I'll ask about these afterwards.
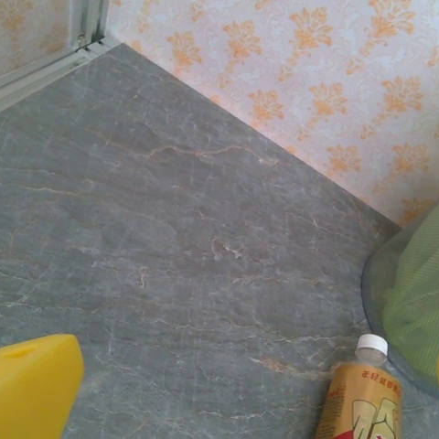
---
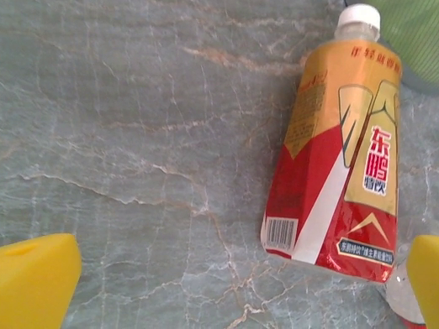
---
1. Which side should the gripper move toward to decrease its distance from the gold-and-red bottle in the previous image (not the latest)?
Right.
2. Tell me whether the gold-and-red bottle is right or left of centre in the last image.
Right.
